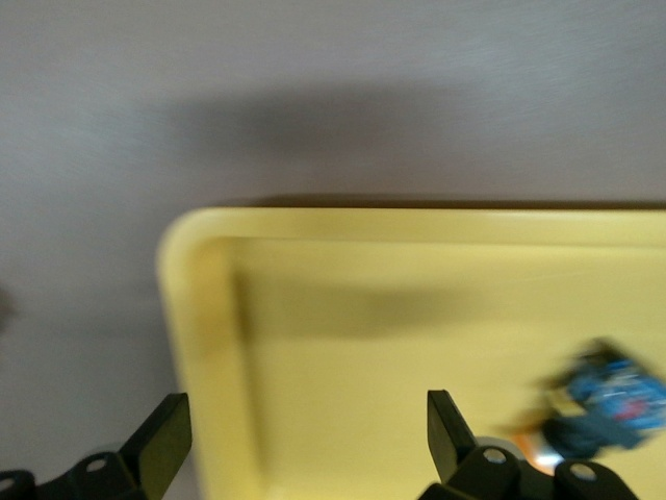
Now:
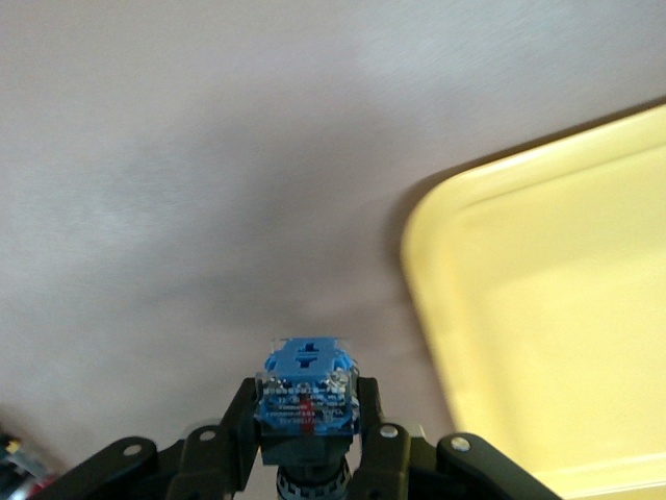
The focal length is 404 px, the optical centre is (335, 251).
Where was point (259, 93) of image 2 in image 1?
[88, 77]
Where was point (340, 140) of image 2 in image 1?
[152, 143]
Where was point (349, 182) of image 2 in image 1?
[154, 183]
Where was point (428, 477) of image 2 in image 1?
on the gripper
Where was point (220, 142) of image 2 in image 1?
[47, 108]
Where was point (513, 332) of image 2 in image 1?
[276, 363]
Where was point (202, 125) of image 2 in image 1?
[33, 87]
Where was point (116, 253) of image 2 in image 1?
out of view
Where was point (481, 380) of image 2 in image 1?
[236, 395]
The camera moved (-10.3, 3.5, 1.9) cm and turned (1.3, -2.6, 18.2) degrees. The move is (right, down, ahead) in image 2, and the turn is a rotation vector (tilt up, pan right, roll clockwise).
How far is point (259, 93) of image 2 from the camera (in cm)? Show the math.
In image 1: (88, 77)
Lens distortion: small
With the camera's turn undone = (88, 77) rotated by (-1.3, 2.6, -18.2) degrees = (75, 172)
Parallax in x = 75 - 259 = -184 px
Pixels from centre = 75 - 335 = -260 px
Depth = (focal length * move right - pixels from centre * move ahead) / parallax = (404 * (-10.3) - (-260) * 1.9) / (-184) = (-4161.2 - (-494)) / (-184) = -3667.2 / (-184) = 19.9 cm
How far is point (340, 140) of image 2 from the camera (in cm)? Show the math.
In image 1: (152, 143)
Lens distortion: small
With the camera's turn undone = (152, 143) rotated by (-1.3, 2.6, -18.2) degrees = (152, 213)
Parallax in x = 152 - 340 = -188 px
Pixels from centre = 152 - 335 = -183 px
Depth = (focal length * move right - pixels from centre * move ahead) / parallax = (404 * (-10.3) - (-183) * 1.9) / (-188) = (-4161.2 - (-347.7)) / (-188) = -3813.5 / (-188) = 20.3 cm
